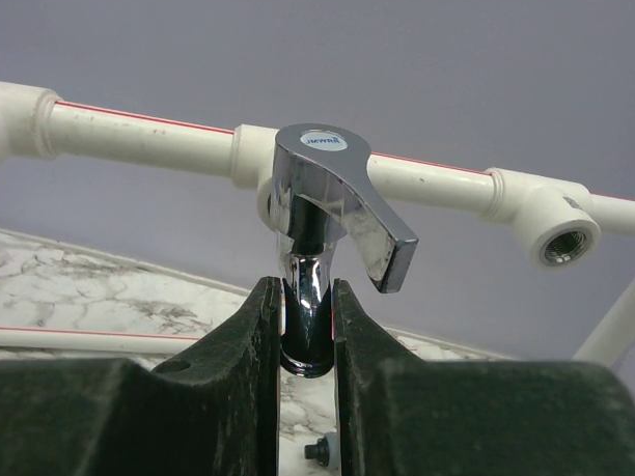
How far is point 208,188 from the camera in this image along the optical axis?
608 mm

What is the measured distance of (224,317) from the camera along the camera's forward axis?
0.63 meters

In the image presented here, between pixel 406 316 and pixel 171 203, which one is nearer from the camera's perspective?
pixel 171 203

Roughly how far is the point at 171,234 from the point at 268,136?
1.676 ft

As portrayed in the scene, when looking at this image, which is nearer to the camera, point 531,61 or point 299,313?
point 299,313

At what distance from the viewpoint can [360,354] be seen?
8.0cm

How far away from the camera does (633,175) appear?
51.4 centimetres

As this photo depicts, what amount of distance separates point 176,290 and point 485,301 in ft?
1.62

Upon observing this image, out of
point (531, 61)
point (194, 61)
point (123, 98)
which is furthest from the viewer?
point (123, 98)

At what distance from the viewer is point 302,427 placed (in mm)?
503

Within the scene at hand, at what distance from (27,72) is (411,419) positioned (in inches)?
27.83

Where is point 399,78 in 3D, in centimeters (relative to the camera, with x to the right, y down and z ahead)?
(10.0, -19.3, 48.7)

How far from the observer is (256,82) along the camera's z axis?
51.5 cm

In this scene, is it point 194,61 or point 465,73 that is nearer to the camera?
point 465,73

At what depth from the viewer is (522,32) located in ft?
1.45

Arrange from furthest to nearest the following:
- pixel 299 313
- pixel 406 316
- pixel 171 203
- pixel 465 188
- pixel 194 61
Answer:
1. pixel 406 316
2. pixel 171 203
3. pixel 194 61
4. pixel 465 188
5. pixel 299 313

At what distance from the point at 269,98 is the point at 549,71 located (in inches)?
13.22

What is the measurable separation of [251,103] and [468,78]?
0.27 metres

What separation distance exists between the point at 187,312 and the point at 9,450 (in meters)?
0.63

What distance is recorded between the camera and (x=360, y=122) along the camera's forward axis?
1.713ft

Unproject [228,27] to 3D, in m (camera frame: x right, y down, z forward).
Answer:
(-0.107, -0.253, 0.487)

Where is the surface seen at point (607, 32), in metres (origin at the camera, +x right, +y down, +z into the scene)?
(0.315, -0.223, 0.430)

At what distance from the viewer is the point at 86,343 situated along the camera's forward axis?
53.7 cm
